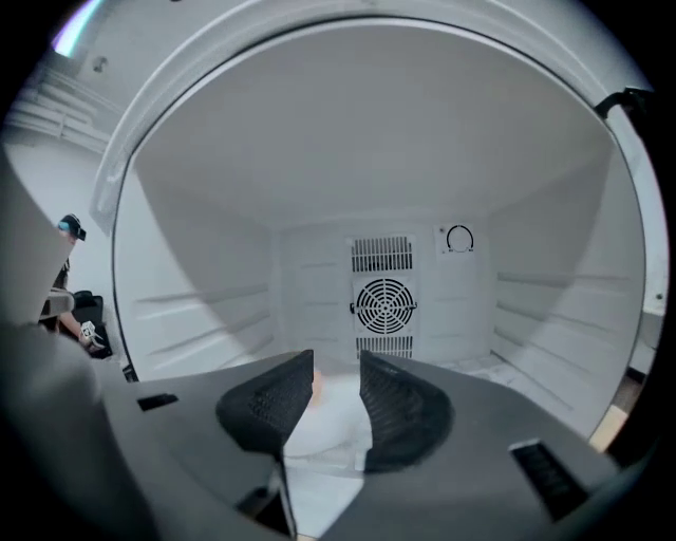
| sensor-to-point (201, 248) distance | 12.7 centimeters |
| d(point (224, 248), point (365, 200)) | 17.4 centimeters |
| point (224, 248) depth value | 15.7 centimeters |
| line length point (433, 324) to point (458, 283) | 7.2 centimeters |
